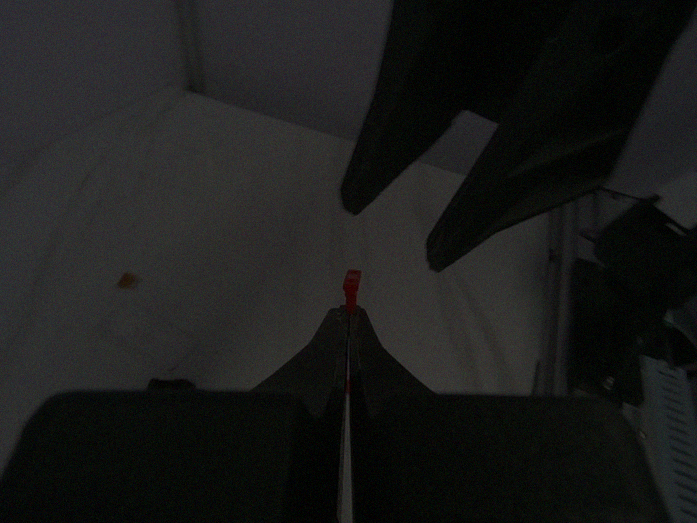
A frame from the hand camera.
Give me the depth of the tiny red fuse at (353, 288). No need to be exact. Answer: about 0.15 m
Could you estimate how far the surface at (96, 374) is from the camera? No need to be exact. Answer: about 0.37 m
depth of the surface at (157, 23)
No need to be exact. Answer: about 0.73 m
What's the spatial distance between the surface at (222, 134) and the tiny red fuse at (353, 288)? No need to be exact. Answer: about 0.62 m
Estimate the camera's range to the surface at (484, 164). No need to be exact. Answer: about 0.14 m
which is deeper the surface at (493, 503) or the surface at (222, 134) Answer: the surface at (222, 134)
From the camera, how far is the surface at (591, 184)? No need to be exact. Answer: about 0.16 m
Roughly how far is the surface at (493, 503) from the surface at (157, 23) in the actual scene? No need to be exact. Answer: about 0.89 m
